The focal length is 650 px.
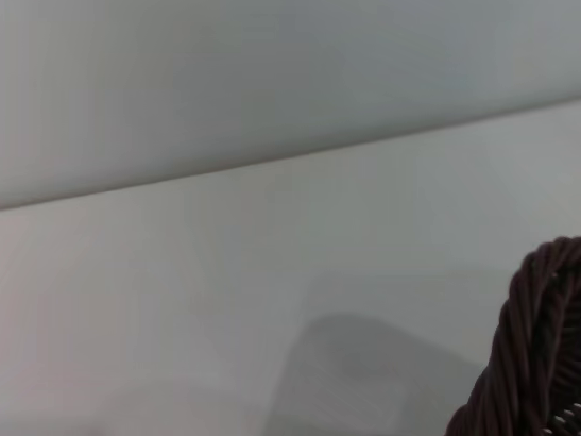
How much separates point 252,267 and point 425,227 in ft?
0.370

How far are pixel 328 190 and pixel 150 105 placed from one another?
0.400 ft

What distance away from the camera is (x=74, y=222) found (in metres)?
0.319

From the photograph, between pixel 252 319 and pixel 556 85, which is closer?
pixel 252 319

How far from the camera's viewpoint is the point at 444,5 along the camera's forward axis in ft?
1.093

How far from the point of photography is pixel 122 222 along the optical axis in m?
0.327

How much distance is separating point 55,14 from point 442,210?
24.5 centimetres

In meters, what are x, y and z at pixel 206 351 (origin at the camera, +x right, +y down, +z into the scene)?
(-0.039, 0.062, 0.303)

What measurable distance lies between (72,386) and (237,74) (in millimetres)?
160

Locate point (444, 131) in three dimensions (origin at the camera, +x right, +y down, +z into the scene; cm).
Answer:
(10.5, -5.9, 43.9)

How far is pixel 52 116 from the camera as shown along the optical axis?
288 millimetres

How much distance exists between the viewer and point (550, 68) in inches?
16.81

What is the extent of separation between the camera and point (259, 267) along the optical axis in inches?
13.30

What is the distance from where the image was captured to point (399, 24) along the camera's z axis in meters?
0.334

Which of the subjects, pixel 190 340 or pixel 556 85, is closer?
pixel 190 340

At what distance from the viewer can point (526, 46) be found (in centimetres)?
39.3

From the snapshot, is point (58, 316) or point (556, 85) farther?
point (556, 85)

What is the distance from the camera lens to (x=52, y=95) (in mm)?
278

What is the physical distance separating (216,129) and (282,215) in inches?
2.38

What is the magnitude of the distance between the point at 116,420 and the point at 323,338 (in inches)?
4.12

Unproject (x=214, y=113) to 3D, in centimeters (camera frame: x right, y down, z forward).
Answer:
(-3.9, -5.4, 33.1)
